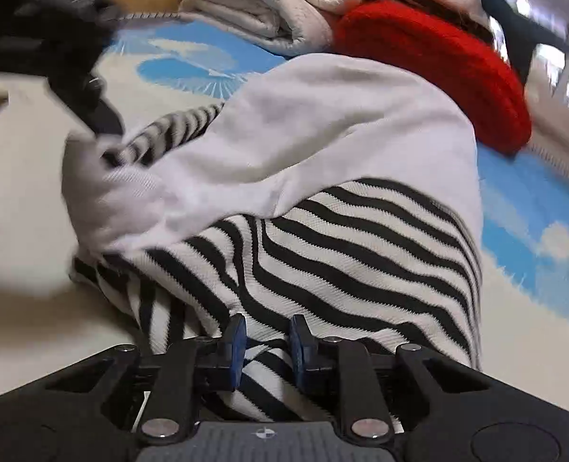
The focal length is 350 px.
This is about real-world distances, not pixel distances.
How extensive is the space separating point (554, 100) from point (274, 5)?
1132 millimetres

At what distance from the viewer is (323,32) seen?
887 mm

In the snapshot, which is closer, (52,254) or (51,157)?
(52,254)

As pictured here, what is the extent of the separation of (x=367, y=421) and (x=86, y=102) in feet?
0.44

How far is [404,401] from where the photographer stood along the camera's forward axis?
0.07 meters

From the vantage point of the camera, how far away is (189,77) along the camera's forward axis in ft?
1.77

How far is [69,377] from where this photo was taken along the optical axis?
0.223 feet

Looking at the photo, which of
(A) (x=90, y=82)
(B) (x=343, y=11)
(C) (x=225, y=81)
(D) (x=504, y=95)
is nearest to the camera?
(A) (x=90, y=82)

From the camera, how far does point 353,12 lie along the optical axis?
80.2cm

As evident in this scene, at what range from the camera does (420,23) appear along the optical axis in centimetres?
72.7

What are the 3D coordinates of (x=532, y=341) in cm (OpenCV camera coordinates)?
(22.5, 9.6, 25.1)

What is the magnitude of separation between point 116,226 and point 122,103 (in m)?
0.31

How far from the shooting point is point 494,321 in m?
0.26

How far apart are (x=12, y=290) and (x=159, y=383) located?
0.16m

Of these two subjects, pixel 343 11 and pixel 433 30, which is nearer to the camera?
pixel 433 30

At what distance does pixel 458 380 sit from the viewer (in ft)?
0.25

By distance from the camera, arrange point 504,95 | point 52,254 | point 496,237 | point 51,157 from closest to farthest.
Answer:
point 52,254
point 51,157
point 496,237
point 504,95

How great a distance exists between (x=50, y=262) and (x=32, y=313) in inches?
1.59

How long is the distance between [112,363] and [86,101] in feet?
0.31

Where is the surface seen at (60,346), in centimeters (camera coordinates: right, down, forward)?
(-11.7, 6.0, 15.1)

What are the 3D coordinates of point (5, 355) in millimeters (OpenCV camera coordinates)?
(-144, 64, 133)

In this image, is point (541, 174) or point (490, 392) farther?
point (541, 174)

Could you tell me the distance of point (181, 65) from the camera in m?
0.59
